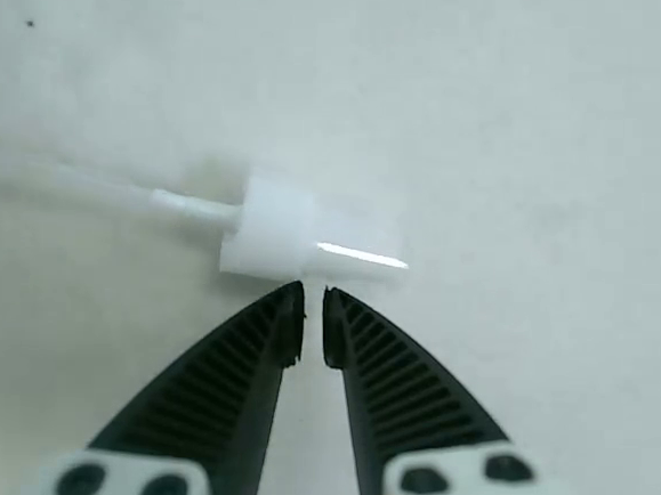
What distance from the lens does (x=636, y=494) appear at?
171 millimetres

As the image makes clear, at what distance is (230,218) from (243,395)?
1.92 inches

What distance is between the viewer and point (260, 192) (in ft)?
0.425

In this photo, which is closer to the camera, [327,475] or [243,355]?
[243,355]

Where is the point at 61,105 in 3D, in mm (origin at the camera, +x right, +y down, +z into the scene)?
(-61, -32, 119)

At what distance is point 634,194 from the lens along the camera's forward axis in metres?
0.147

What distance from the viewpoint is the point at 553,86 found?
13.7 centimetres

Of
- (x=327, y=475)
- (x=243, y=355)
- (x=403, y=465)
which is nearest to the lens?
(x=403, y=465)

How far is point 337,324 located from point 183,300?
0.134 ft

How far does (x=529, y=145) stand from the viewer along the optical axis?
0.138 metres

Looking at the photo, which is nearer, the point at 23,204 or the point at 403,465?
the point at 403,465

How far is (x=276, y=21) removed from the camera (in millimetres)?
122

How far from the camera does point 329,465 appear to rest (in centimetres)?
14.8

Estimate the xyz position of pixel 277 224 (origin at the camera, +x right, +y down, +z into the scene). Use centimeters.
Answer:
(-1.3, -0.6, 13.2)

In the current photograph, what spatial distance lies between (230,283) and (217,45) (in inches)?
2.29

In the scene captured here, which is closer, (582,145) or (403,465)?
(403,465)

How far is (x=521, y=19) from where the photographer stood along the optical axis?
0.432 ft

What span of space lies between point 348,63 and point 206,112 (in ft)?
0.120

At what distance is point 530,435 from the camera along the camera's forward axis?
6.25 inches

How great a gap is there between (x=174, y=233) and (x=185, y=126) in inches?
1.03

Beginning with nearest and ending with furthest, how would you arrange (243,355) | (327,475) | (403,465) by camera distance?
(403,465) → (243,355) → (327,475)

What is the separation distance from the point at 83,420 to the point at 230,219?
0.065 metres

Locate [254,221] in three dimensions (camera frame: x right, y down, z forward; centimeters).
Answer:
(-1.9, -0.7, 13.1)
